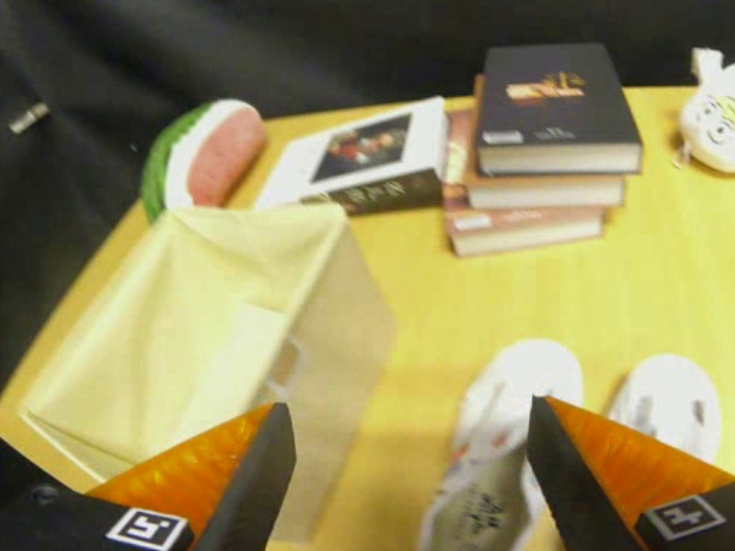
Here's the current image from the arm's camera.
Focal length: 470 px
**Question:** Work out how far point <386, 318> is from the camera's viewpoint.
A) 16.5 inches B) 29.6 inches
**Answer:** A)

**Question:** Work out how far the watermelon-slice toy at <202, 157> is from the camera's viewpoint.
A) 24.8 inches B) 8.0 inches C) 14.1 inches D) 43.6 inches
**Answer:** A)

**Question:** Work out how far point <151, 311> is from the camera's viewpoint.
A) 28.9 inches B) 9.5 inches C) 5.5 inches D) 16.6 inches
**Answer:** D)

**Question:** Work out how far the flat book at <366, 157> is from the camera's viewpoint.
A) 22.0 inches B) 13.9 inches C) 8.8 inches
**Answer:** A)

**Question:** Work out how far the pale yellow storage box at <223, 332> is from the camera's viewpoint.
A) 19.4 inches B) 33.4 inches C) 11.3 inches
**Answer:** A)

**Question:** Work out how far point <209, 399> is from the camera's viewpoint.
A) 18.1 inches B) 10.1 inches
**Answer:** A)

